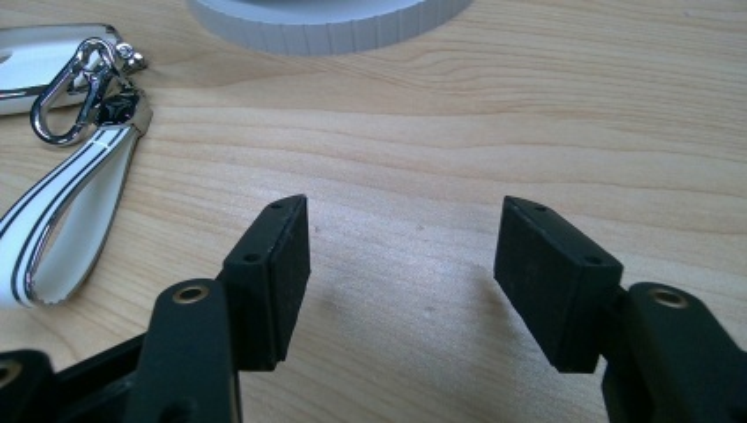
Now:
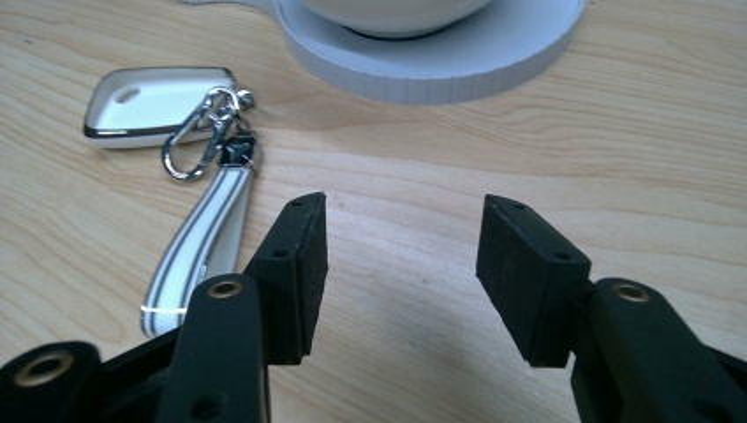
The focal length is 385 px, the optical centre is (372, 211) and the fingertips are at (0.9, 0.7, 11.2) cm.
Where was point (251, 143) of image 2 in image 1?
[135, 101]
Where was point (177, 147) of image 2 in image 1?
[50, 111]
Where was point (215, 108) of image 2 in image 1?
[88, 62]
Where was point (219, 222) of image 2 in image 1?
[76, 182]
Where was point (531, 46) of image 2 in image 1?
out of view
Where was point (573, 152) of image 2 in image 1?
[481, 91]
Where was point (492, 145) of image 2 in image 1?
[397, 89]
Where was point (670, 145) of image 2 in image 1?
[579, 78]
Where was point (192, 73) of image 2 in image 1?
[71, 32]
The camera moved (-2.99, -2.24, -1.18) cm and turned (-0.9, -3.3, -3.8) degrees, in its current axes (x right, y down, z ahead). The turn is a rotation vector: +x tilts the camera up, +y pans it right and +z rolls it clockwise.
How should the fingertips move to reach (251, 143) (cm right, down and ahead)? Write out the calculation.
Same point in image 1: (135, 101)
Lens distortion: small
With the camera's turn undone = (135, 101) rotated by (0.9, 3.3, 3.8) degrees = (171, 84)
Disparity in x = 171 - 251 = -80 px
Pixels from centre = 171 - 372 = -201 px
Depth = (focal length × move right - pixels from centre × move ahead) / disparity = (385 × (-2.99) - (-201) × (-1.18)) / (-80) = (-1151.15 - 237.18) / (-80) = -1388.33 / (-80) = 17.4 cm
Right of the camera = (x - centre x) × depth / focal length = (251 - 372) × 17.4 / 385 = -5.5 cm
Down from the camera = (y - centre y) × depth / focal length = (143 - 211) × 17.4 / 385 = -3.1 cm
From the fingertips = (right, down, depth) - fingertips = (-5.5, -3.1, 17.4) - (0.9, 0.7, 11.2) = (-6.4, -3.8, 6.2) cm
Would the fingertips close on that exact spot? no
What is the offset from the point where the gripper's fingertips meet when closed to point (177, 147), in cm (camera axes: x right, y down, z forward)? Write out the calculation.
Same point in image 1: (50, 111)
Lens distortion: small
With the camera's turn undone = (50, 111) rotated by (0.9, 3.3, 3.8) degrees = (92, 89)
Disparity in x = 92 - 177 = -85 px
Pixels from centre = 92 - 372 = -280 px
Depth = (focal length × move right - pixels from centre × move ahead) / disparity = (385 × (-2.99) - (-280) × (-1.18)) / (-85) = (-1151.15 - 330.4) / (-85) = -1481.55 / (-85) = 17.4 cm
Right of the camera = (x - centre x) × depth / focal length = (177 - 372) × 17.4 / 385 = -8.8 cm
Down from the camera = (y - centre y) × depth / focal length = (147 - 211) × 17.4 / 385 = -2.9 cm
From the fingertips = (right, down, depth) - fingertips = (-8.8, -2.9, 17.4) - (0.9, 0.7, 11.2) = (-9.7, -3.6, 6.2) cm
Would the fingertips close on that exact spot? no
